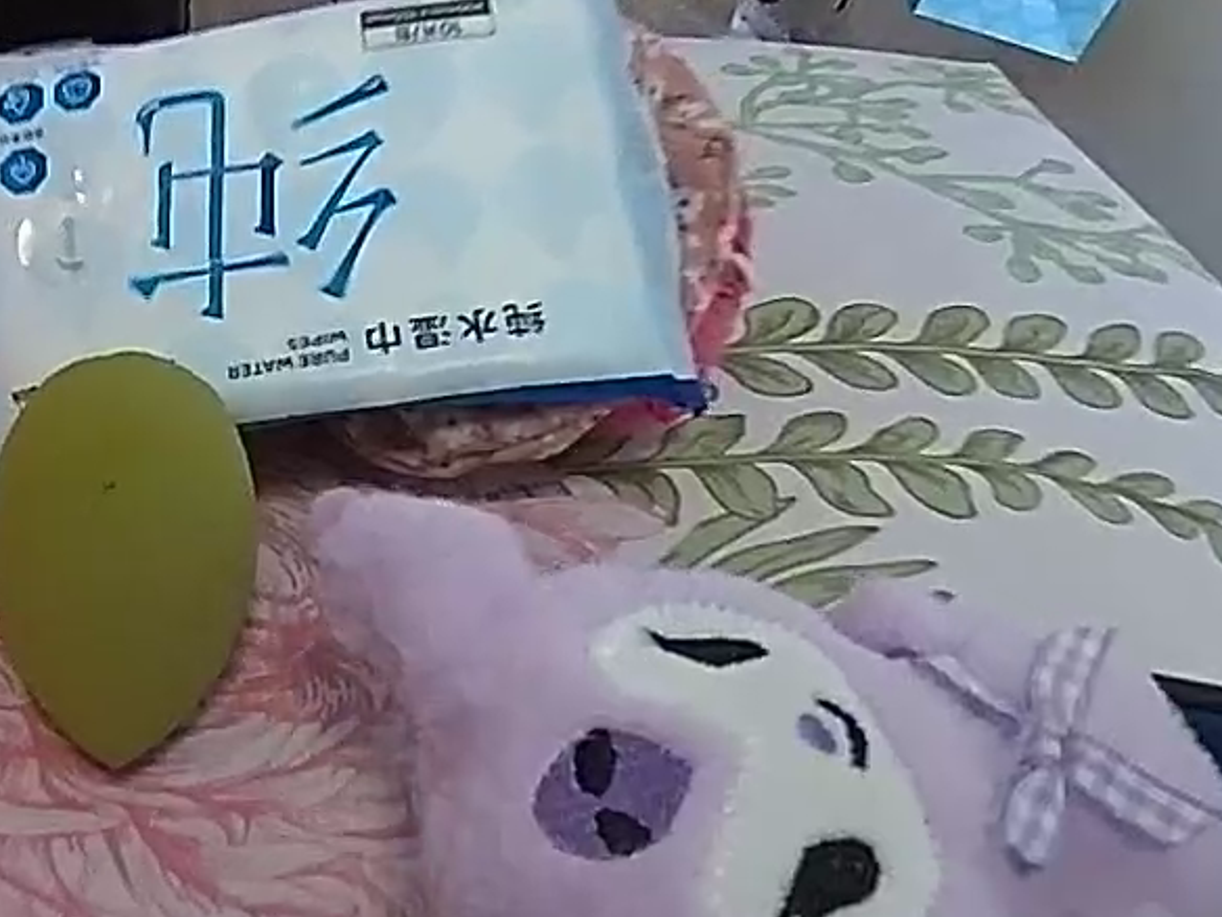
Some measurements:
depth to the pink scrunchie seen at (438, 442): 0.24 m
